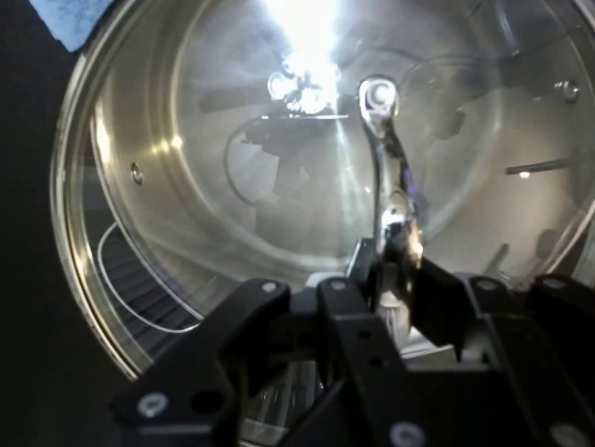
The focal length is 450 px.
(1) Range to the spot at x=406, y=234, in mm? A rough figure will do.
Solution: 147
(2) The spot at x=568, y=299 or the spot at x=70, y=272, which one's closer?
Solution: spot at x=568, y=299
(3) Would you say the spot at x=3, y=231 is behind the spot at x=317, y=308, depth-wise, from the camera's view?
Solution: yes
